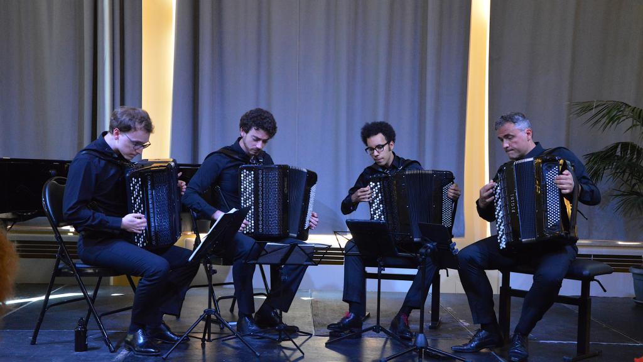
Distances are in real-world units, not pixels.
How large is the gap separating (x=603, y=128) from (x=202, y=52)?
3.75m

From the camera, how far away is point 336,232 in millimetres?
3650

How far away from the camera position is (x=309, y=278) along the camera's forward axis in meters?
5.44

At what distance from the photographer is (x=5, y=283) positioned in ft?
3.28

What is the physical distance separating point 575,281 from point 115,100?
451 cm

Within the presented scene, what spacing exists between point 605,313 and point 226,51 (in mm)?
3982

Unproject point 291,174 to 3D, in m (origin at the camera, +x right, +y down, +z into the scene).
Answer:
(-0.20, -0.04, 3.88)

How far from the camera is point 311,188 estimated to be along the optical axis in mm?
4000

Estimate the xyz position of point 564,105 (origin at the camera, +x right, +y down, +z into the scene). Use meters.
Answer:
(2.24, -0.69, 5.44)

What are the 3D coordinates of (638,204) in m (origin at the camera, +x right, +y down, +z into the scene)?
(2.69, 0.20, 5.00)

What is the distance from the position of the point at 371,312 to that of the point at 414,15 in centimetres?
278

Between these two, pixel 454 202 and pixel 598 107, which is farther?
pixel 598 107

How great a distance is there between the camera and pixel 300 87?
5531mm

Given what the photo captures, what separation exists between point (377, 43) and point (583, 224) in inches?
99.7

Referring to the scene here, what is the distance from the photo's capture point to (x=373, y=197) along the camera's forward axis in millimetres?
3979

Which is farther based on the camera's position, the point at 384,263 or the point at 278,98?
the point at 278,98

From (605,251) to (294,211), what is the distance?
3.16m

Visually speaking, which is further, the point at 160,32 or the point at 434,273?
the point at 160,32

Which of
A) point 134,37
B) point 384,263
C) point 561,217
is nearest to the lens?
point 561,217

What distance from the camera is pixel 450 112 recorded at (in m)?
5.50

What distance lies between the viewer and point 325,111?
5.53m

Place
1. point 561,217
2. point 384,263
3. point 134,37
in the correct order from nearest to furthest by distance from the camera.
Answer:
1. point 561,217
2. point 384,263
3. point 134,37

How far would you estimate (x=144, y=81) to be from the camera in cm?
570
